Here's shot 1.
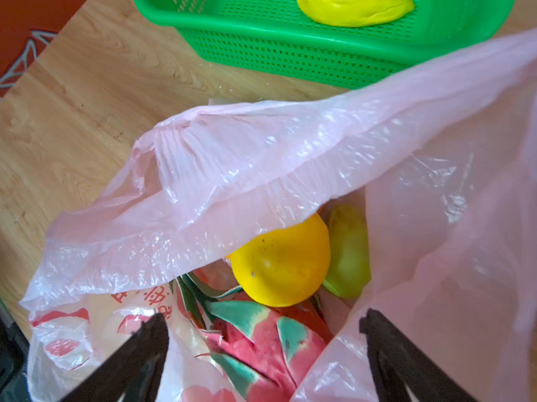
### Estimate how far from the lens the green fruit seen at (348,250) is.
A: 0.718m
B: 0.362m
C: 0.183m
C

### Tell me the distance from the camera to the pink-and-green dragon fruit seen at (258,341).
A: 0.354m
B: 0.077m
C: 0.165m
C

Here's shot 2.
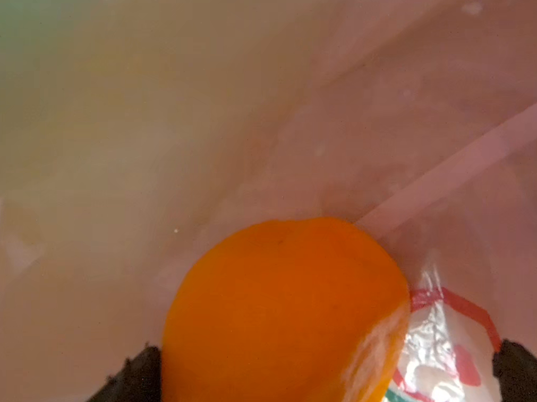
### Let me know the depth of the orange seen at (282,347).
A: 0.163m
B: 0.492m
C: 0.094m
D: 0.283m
C

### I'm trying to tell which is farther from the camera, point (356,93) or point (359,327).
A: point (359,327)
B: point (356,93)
B

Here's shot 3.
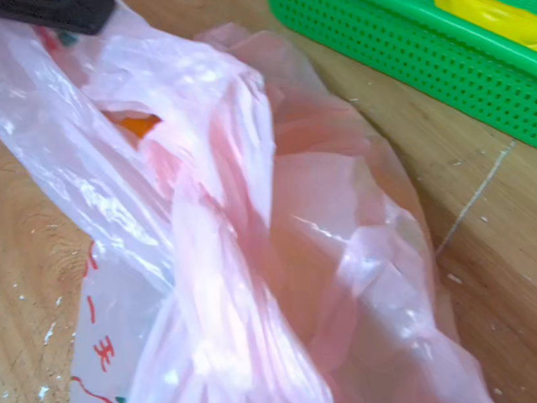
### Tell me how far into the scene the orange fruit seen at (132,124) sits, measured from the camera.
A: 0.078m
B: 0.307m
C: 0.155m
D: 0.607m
C

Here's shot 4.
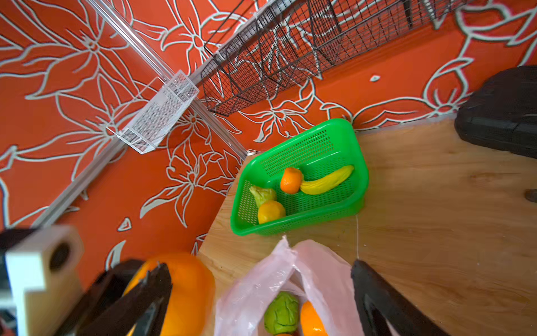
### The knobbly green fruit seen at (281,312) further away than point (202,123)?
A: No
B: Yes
A

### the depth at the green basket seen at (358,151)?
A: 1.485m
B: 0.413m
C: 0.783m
B

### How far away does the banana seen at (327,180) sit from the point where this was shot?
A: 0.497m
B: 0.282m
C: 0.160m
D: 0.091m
A

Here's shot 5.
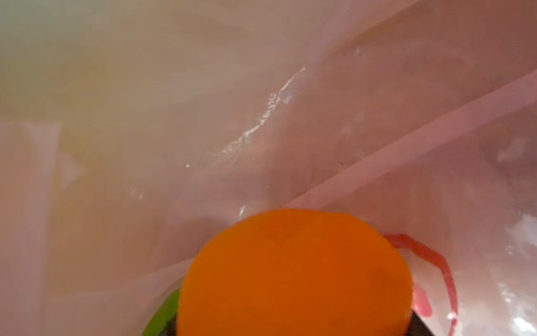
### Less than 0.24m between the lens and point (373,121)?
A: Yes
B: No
A

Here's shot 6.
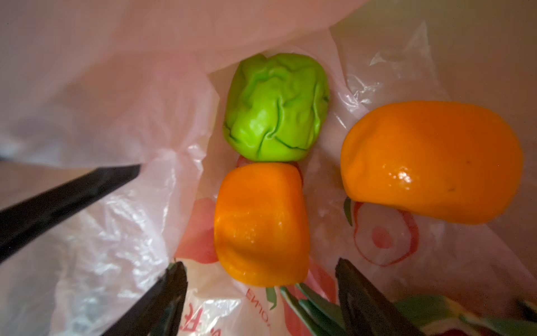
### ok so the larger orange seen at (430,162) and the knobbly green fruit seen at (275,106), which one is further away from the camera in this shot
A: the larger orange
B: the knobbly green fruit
B

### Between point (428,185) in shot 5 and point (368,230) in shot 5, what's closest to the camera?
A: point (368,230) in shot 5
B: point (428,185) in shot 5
A

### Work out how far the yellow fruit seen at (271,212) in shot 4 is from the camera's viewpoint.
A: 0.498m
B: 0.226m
A

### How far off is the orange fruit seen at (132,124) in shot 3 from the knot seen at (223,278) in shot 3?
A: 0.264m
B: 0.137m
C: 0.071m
C

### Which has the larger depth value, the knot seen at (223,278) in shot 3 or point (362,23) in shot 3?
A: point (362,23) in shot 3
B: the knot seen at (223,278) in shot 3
A

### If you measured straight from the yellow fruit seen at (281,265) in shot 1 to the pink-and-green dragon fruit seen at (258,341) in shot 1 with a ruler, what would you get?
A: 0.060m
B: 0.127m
A

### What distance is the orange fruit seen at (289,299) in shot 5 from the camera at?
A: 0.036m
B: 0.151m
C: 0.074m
C

